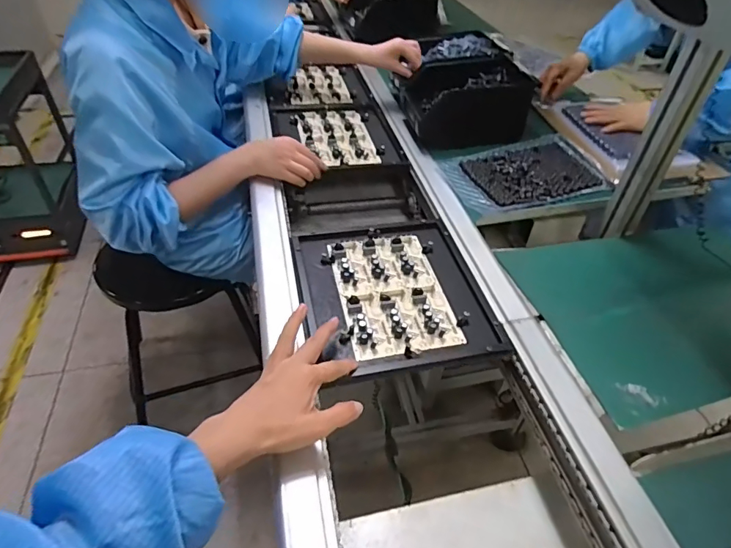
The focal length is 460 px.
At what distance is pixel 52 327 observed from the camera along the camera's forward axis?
53.34 inches

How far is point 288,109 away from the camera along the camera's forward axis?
924mm

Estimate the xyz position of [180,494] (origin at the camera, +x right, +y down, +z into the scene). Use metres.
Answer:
(-0.135, 0.162, 0.347)

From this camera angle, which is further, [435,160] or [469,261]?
[435,160]

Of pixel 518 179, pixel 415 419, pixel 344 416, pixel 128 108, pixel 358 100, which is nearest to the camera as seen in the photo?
pixel 344 416

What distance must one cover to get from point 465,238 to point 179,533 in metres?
0.503

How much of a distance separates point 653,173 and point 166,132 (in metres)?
0.717

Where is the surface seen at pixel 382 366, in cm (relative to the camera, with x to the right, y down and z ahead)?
(2.0, 10.3, 51.3)

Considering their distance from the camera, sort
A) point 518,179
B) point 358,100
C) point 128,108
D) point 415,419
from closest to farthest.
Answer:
point 128,108, point 518,179, point 358,100, point 415,419

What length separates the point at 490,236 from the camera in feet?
2.777

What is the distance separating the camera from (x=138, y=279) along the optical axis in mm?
1023

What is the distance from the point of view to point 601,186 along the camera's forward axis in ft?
2.491

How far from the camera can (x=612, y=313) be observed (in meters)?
0.597

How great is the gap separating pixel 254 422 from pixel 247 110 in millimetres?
683

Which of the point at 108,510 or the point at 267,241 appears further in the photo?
the point at 267,241

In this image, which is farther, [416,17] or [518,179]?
[416,17]

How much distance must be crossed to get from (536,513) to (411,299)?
28.3 centimetres

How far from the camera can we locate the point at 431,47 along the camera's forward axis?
0.956m

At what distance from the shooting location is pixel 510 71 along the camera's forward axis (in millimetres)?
842

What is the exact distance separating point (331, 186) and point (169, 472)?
26.67 inches

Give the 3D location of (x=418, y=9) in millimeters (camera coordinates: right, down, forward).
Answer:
(137, -676, 1177)

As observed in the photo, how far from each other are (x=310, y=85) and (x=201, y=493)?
2.849ft

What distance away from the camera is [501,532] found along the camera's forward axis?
494mm
